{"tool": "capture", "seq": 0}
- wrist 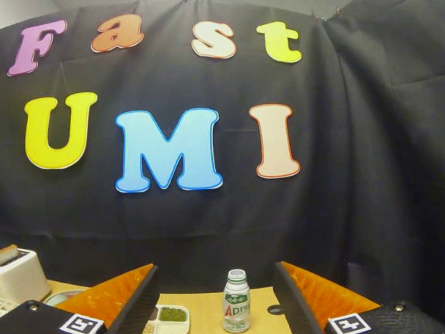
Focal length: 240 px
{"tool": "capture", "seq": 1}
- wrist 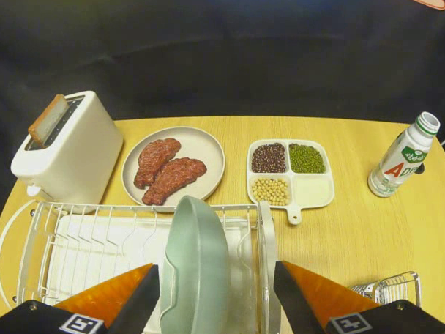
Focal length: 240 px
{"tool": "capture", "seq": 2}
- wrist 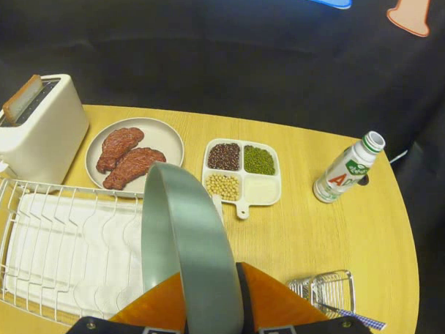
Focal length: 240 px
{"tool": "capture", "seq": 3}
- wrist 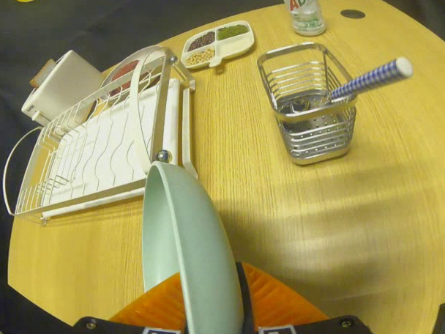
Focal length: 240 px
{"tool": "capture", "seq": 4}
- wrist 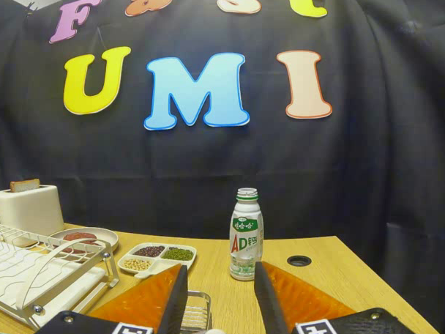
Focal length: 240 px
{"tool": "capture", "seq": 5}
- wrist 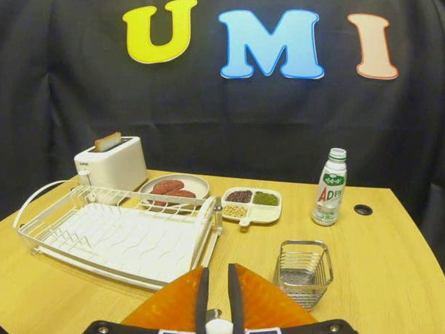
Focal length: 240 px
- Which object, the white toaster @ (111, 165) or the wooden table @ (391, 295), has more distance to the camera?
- The white toaster.
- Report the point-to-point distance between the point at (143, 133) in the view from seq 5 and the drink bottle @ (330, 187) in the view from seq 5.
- Approximately 72 centimeters.
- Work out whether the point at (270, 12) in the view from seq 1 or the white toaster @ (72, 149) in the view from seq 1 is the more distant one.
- The point at (270, 12) in the view from seq 1.
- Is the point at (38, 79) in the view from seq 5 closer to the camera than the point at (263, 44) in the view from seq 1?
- No.
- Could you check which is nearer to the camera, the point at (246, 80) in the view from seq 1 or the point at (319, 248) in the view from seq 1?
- The point at (319, 248) in the view from seq 1.
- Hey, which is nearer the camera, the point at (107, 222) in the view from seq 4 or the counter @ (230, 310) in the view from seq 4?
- The counter @ (230, 310) in the view from seq 4.
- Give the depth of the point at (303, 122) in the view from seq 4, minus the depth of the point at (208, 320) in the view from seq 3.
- 67 centimeters.
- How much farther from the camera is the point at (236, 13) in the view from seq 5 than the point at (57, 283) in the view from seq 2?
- 39 centimeters.
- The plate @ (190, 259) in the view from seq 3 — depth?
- Approximately 9 centimeters.
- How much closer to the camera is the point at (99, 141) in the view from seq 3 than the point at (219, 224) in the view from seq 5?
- 9 centimeters.
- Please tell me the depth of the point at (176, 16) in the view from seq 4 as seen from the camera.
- Approximately 75 centimeters.
